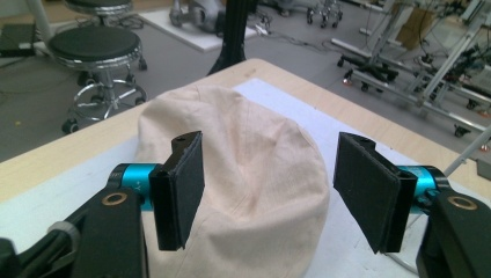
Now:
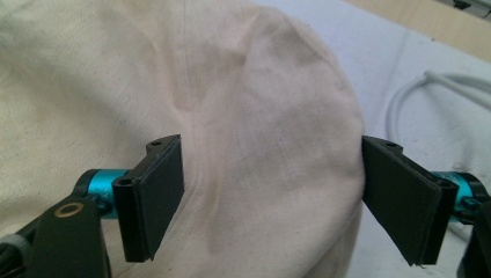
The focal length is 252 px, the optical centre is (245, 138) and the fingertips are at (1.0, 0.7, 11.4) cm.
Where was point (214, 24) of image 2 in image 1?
[262, 124]
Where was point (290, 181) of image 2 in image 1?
[291, 195]
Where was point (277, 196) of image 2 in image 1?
[285, 201]
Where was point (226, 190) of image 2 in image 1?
[261, 197]
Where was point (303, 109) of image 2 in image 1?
[300, 165]
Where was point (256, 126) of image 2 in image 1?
[279, 170]
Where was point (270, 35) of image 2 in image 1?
[289, 133]
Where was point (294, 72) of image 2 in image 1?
[298, 150]
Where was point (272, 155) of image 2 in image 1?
[284, 183]
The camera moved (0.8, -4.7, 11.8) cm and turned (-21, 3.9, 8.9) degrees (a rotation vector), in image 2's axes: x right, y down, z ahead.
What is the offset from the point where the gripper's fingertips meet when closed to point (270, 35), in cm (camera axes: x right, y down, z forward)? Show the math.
Same point in image 1: (289, 133)
Lens distortion: small
Without the rotation = (289, 133) rotated by (21, -3.9, -8.9) degrees = (265, 30)
Parallax in x = 265 - 270 = -5 px, too small to triangulate
Estimated depth ≈ 15.7 cm
Right of the camera = (x - centre x) * depth / focal length = (270 - 245) * 15.7 / 252 = 1.6 cm
Down from the camera = (y - centre y) * depth / focal length = (35 - 138) * 15.7 / 252 = -6.4 cm
From the fingertips = (right, down, depth) - fingertips = (1.6, -6.4, 15.7) - (1.0, 0.7, 11.4) = (0.6, -7.1, 4.3) cm
Would closing now pinch that exact spot? no
